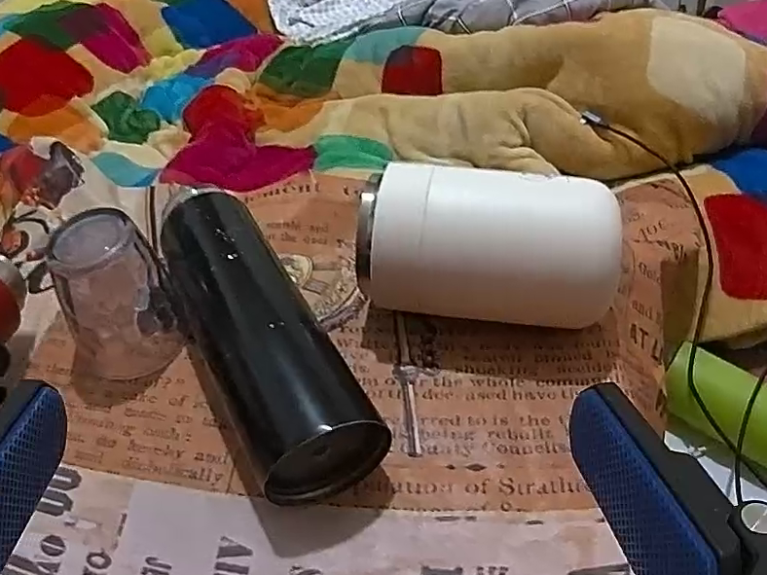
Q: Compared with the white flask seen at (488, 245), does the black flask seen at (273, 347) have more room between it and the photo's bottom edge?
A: No.
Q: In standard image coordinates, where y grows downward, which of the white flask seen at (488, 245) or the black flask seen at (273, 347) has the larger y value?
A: The black flask.
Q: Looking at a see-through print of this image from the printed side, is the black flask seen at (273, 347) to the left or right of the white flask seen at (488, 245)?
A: Left.
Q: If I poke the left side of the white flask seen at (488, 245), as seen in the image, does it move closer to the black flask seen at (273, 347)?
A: No.
